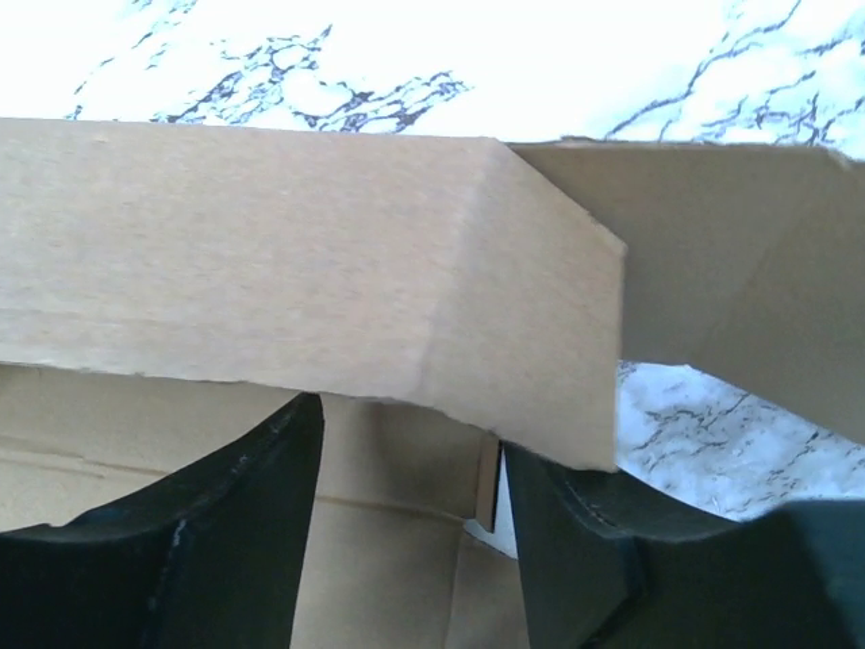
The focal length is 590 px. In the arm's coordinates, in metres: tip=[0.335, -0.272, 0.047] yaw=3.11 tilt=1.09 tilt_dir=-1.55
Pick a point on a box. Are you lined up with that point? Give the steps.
Box: pixel (133, 276)
Going straight down, the gripper lands at: (410, 405)
Offset right in the picture ≈ -0.031 m
Offset up in the picture ≈ 0.012 m
Picture right, in the arm's axes = (cos(yaw), sin(yaw)) = (cos(3.11), sin(3.11)) = (-1.000, 0.032)
Picture up, in the arm's axes = (-sin(yaw), cos(yaw)) = (-0.032, -1.000)
Move = offset right × picture right + offset up × picture up = -0.031 × (-1.000, 0.032) + 0.012 × (-0.032, -1.000) = (0.031, -0.013) m
Target = tip + move = (0.335, -0.272) + (0.031, -0.013) = (0.366, -0.285) m
Distance to move = √(0.031² + (-0.013)²) = 0.034 m
Lined up (within 0.02 m)? 0.034 ≥ 0.02, so no
